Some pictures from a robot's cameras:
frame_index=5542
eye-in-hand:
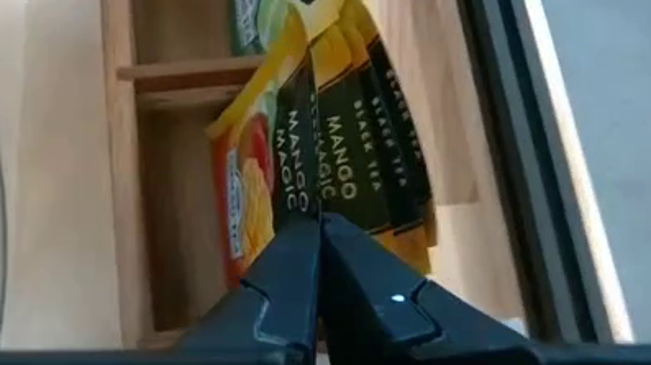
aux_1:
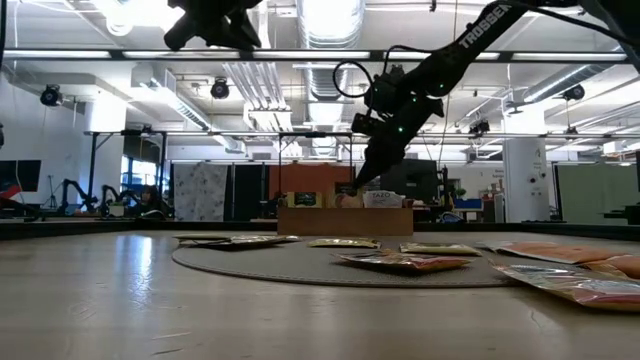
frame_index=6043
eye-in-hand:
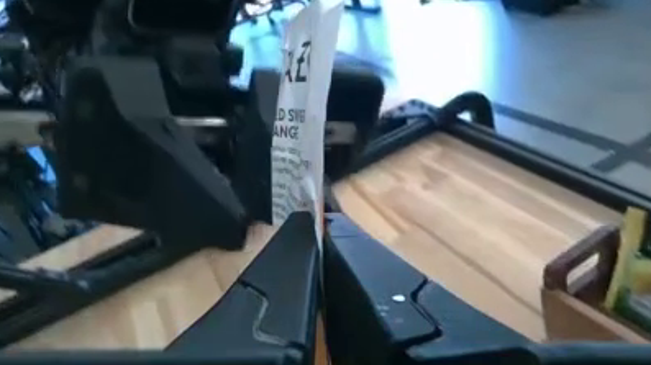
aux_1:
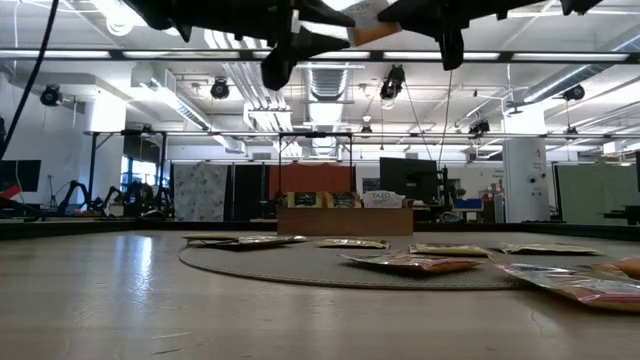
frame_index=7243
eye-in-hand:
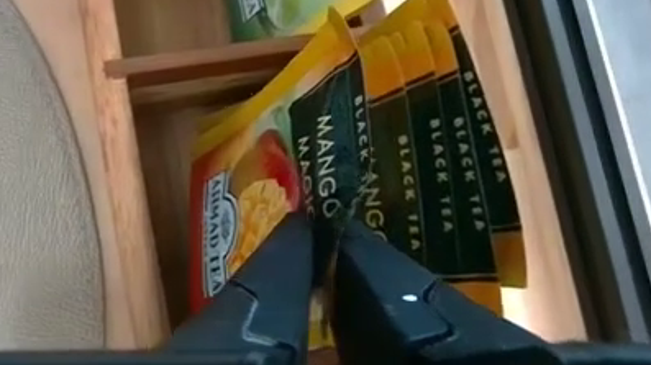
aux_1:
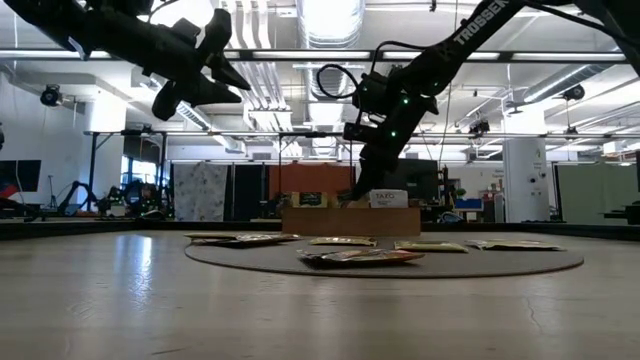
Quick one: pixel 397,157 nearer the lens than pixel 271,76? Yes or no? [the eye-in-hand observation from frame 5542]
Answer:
Yes.
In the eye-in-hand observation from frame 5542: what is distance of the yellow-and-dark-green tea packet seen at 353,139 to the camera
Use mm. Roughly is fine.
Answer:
Measured from the camera, the yellow-and-dark-green tea packet seen at 353,139 is 134 millimetres away.
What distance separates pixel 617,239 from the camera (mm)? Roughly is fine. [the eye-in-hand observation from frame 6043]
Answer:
From the look of it, pixel 617,239 is 409 millimetres from the camera.
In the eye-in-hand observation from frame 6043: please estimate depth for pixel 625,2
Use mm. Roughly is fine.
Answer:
The photo places pixel 625,2 at a depth of 3158 millimetres.
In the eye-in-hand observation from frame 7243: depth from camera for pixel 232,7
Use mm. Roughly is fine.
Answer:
The estimated depth of pixel 232,7 from the camera is 168 millimetres.
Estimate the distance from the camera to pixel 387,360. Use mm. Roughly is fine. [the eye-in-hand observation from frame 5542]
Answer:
Seen from the camera, pixel 387,360 lies at a depth of 68 millimetres.
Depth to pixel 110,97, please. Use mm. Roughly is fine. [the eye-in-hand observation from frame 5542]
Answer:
Pixel 110,97 is at a depth of 149 millimetres.
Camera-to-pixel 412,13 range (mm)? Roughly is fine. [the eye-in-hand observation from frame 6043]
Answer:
Along the camera's viewing axis, pixel 412,13 is 4265 millimetres out.
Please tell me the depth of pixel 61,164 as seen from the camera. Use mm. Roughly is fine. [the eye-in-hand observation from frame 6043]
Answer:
Pixel 61,164 sits 166 millimetres from the camera.
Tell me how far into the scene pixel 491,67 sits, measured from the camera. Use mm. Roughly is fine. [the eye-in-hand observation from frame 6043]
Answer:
In camera coordinates, pixel 491,67 has a depth of 2924 millimetres.
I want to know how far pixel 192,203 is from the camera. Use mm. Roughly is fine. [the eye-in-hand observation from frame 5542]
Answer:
The z-distance from the camera to pixel 192,203 is 191 millimetres.
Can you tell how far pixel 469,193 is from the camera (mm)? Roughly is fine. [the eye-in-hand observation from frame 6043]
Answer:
The estimated depth of pixel 469,193 from the camera is 600 millimetres.
